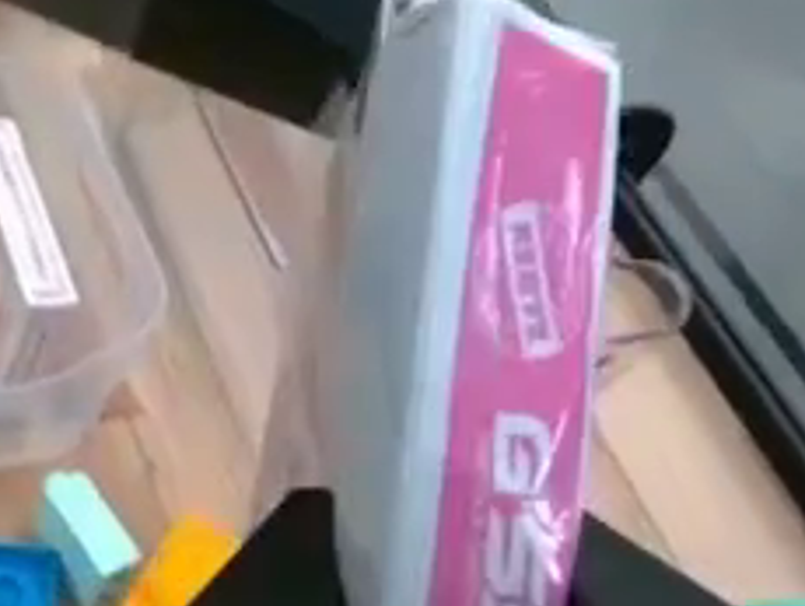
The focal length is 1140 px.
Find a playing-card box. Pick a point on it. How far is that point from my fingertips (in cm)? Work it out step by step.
Where the fingertips would meet: pixel (435, 537), depth ≈ 10.9 cm
Playing-card box: pixel (484, 467), depth ≈ 8.4 cm
Forward = object depth - fingertip depth = 8.4 - 10.9 = -2.5 cm
Right of the fingertips ≈ 0.1 cm
Down from the fingertips ≈ -0.9 cm
Total distance = √(forward² + right² + down²) = √((-2.5)² + 0.1² + (-0.9)²) = 2.7 cm
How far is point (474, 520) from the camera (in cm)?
8.3
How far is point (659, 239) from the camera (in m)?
0.661
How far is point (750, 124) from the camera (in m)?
2.838
